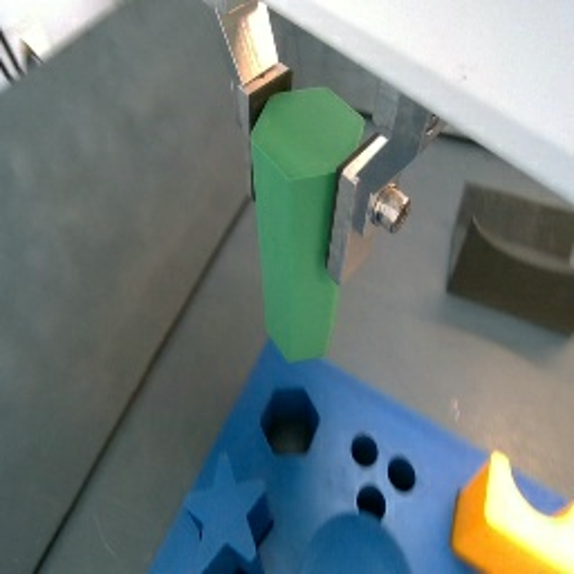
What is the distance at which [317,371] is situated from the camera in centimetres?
27.7

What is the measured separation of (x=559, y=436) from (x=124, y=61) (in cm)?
48.6

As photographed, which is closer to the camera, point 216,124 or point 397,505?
point 397,505

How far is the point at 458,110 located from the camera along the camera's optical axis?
71 mm

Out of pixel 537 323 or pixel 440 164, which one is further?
pixel 440 164

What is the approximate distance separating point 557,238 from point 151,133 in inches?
17.64

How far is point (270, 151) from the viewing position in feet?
0.398

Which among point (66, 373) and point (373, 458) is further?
point (66, 373)

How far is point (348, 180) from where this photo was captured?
10.8cm

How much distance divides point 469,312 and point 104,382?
0.357 metres

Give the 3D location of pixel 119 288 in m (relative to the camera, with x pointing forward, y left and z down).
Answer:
(0.326, 0.149, -0.001)

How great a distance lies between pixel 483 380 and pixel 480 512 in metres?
0.166

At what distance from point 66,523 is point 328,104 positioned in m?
0.302

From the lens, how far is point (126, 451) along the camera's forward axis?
301 millimetres

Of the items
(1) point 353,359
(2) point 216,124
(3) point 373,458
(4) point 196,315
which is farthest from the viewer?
(2) point 216,124

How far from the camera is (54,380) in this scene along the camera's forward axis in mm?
279

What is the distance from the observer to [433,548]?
0.699 feet

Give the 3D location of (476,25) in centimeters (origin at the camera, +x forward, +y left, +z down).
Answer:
(6.7, -3.8, -3.8)

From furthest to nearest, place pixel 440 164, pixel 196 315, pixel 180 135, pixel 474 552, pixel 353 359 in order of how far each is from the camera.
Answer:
pixel 440 164 → pixel 180 135 → pixel 196 315 → pixel 353 359 → pixel 474 552

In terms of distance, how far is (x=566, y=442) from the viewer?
0.956ft

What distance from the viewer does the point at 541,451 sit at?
0.288 metres

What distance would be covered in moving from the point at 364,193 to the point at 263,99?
50 mm

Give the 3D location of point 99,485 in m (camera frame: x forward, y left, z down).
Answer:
(0.288, 0.149, 0.122)
